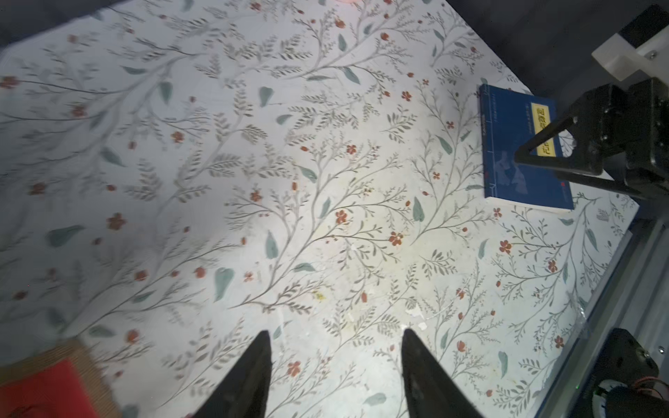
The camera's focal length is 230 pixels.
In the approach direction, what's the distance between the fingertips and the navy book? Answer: 33.6 centimeters
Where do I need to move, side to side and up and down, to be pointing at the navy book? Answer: 29.3 centimeters to the right and 4.3 centimeters up
